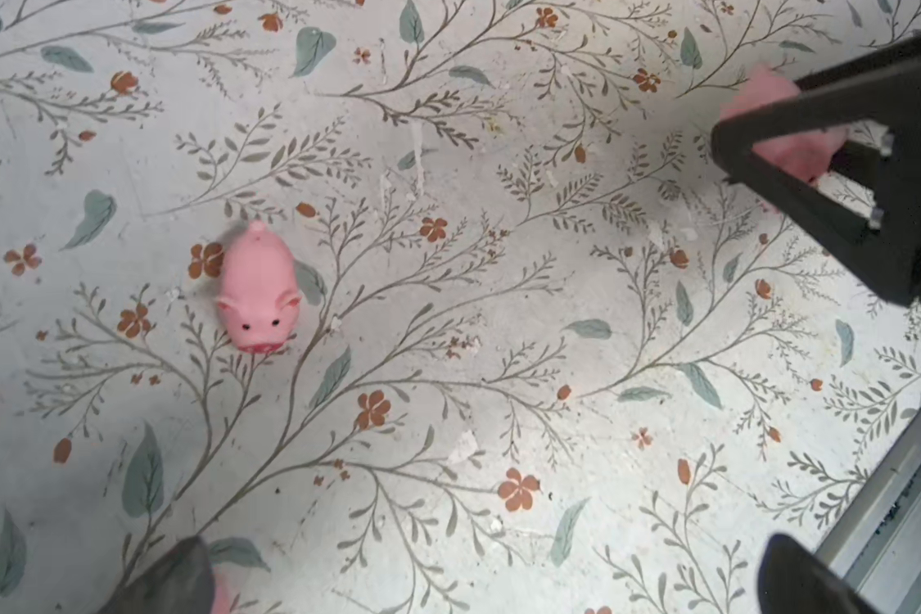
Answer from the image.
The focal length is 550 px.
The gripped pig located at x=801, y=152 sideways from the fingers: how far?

Should be 11.6cm right.

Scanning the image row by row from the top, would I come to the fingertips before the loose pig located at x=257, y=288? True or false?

False.

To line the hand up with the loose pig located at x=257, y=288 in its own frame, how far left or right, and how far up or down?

Move the gripper 8.9cm left and 2.4cm down.

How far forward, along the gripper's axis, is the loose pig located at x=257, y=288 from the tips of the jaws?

That'd be 13.3cm.

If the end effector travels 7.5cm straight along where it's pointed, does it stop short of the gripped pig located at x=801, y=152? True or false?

true

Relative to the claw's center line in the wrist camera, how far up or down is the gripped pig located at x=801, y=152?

Looks like 2.9cm up.

